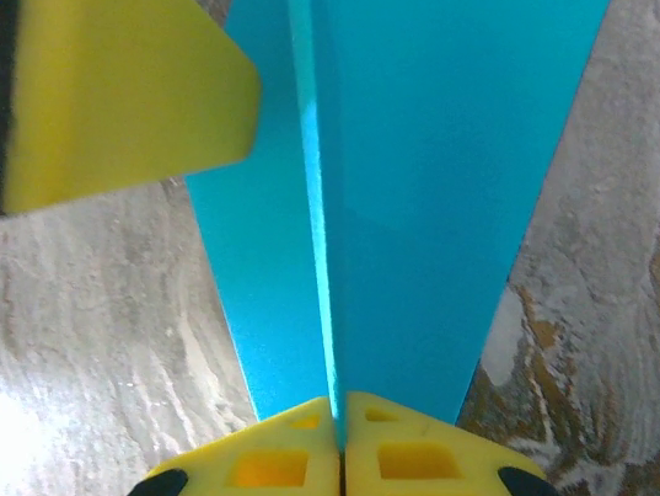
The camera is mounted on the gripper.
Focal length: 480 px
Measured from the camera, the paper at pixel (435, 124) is 10.6 cm away.
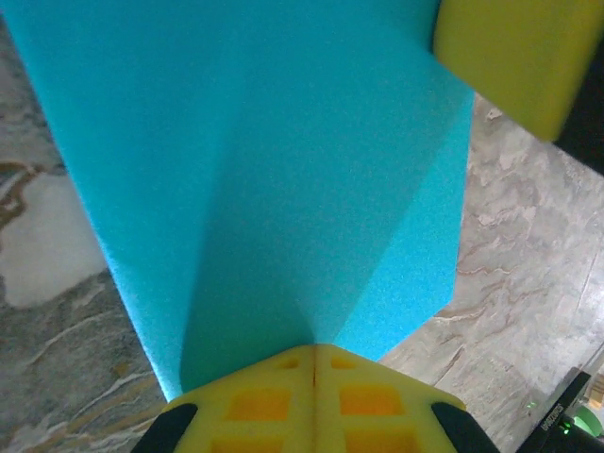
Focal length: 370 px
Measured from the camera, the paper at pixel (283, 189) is 6.8 cm away.
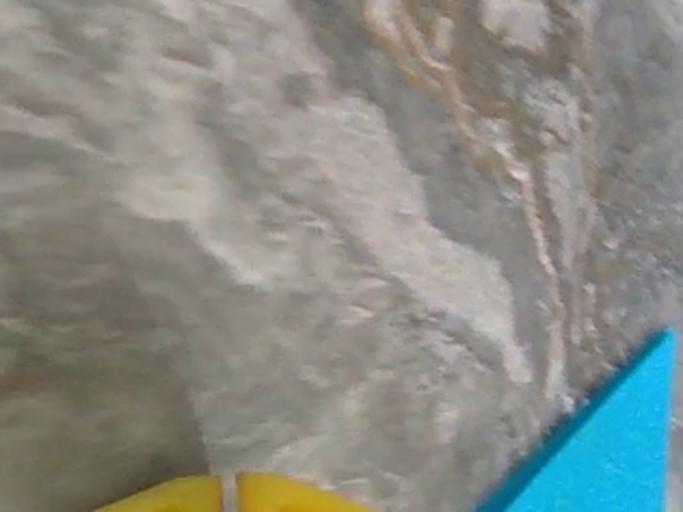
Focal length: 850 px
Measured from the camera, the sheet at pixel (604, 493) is 17.6 cm away.
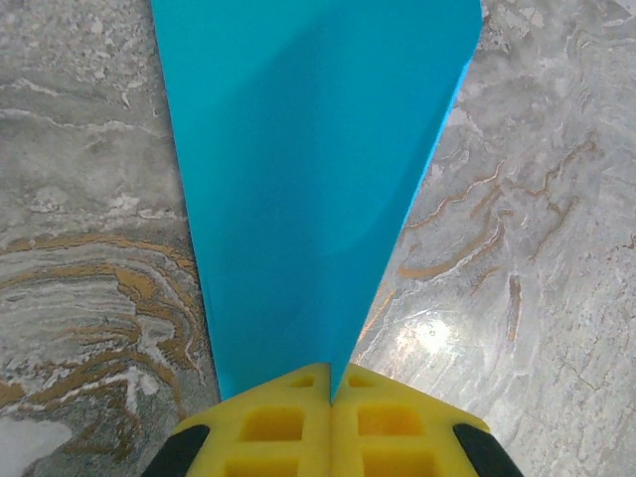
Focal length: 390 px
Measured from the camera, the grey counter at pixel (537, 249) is 15.2 cm away.
